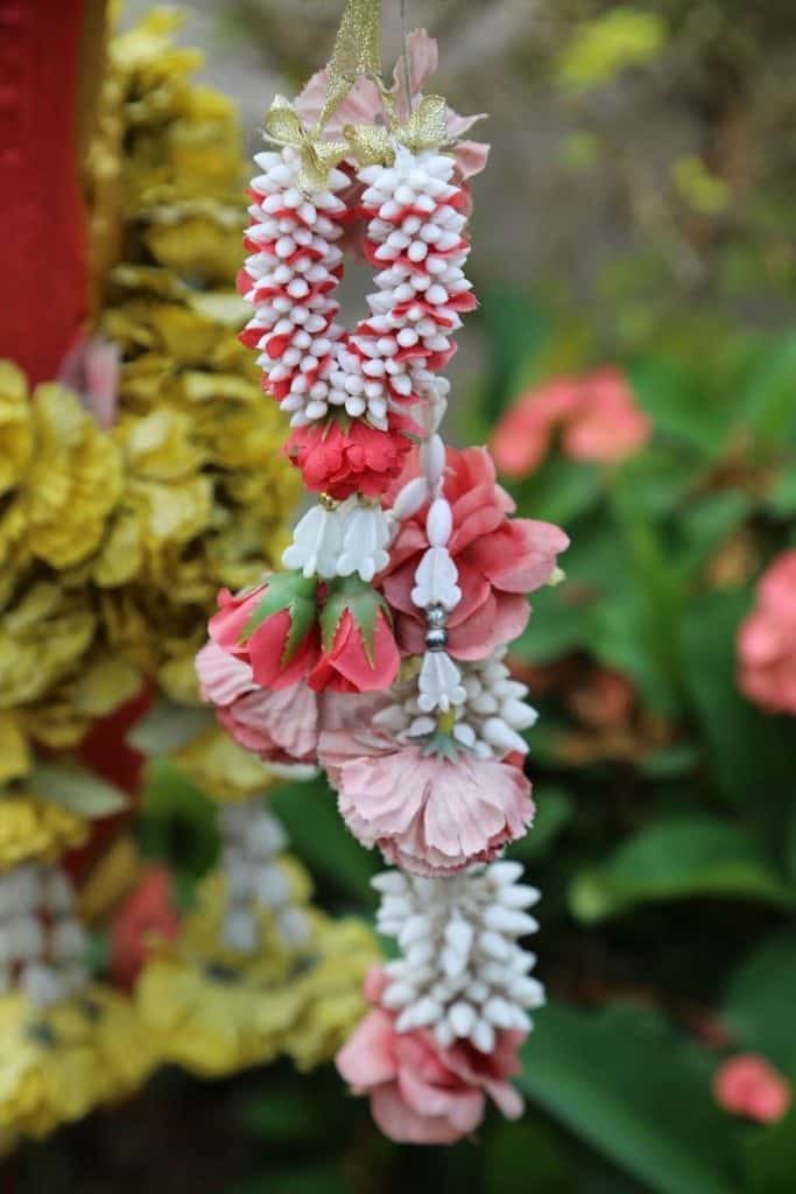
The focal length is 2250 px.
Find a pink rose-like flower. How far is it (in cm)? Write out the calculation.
Position in the image: (424, 800)
Edge pixels: (321, 764), (525, 831)
Size in pixels = √((525 - 321)² + (831 - 764)²) = 215 px
Actual size ≈ 5.5 cm
Distance from the camera = focal length · actual size / size in pixels = 2250 · 5.5 / 215 = 57.6 cm
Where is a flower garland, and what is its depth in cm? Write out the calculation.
Position in the image: (389, 577)
Edge pixels: (347, 8), (448, 1137)
Size in pixels = √((448 - 347)² + (1137 - 8)²) = 1134 px
Actual size ≈ 29.4 cm
Distance from the camera = focal length · actual size / size in pixels = 2250 · 29.4 / 1134 = 58.3 cm
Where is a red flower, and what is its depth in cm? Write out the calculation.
Position in the image: (477, 560)
Edge pixels: (459, 658), (488, 452)
Size in pixels = √((488 - 459)² + (658 - 452)²) = 208 px
Actual size ≈ 5.5 cm
Distance from the camera = focal length · actual size / size in pixels = 2250 · 5.5 / 208 = 59.5 cm
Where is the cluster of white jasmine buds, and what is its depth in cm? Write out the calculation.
Position in the image: (317, 271)
Edge pixels: (325, 416), (399, 149)
Size in pixels = √((399 - 325)² + (416 - 149)²) = 277 px
Actual size ≈ 6.8 cm
Distance from the camera = focal length · actual size / size in pixels = 2250 · 6.8 / 277 = 55.2 cm
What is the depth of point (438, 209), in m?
0.550
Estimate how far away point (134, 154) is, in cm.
77.6
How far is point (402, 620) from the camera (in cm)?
59.4
